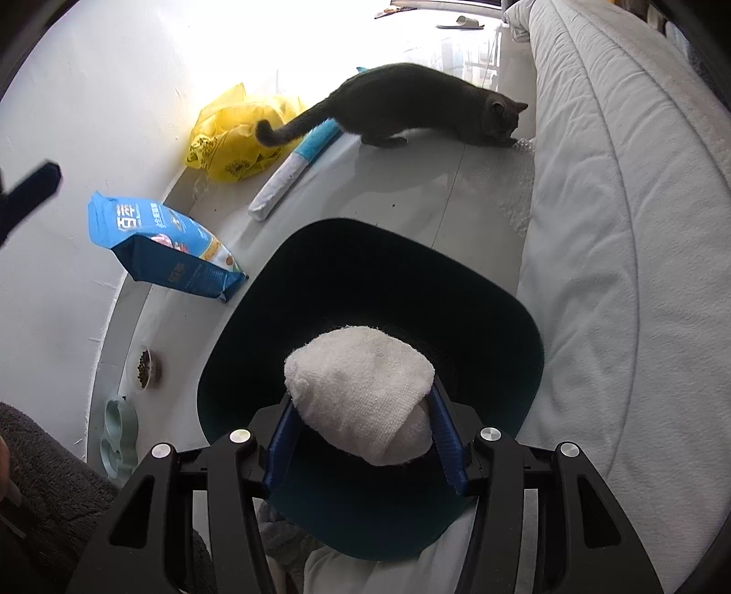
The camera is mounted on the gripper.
Question: which is deeper the surface at x=129, y=278 or the surface at x=569, y=140
Answer: The surface at x=129, y=278

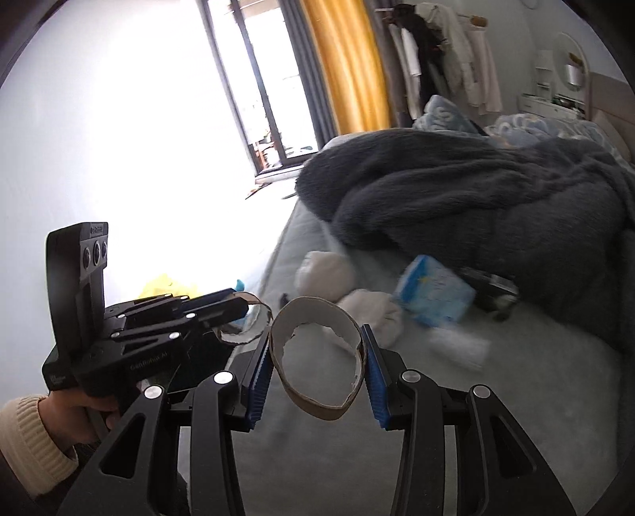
Question: which is deeper the surface at x=438, y=282 or the surface at x=438, y=170
Answer: The surface at x=438, y=170

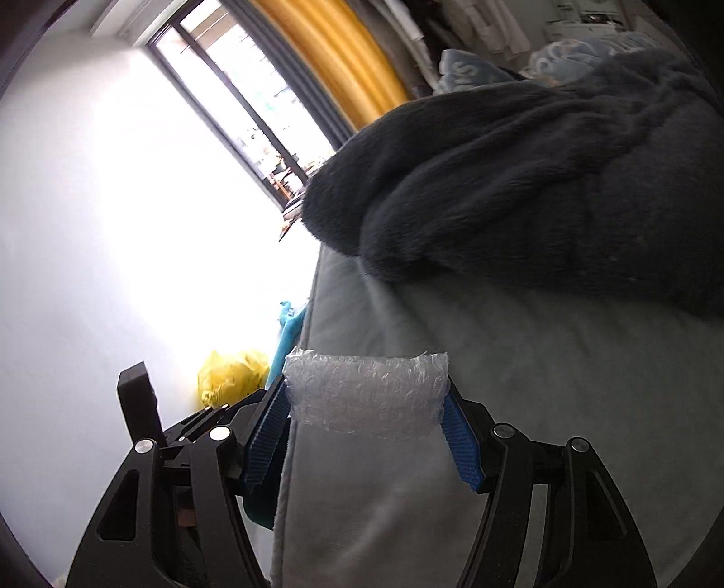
Question: which is deeper the surface at x=552, y=386 or the surface at x=243, y=87
Answer: The surface at x=243, y=87

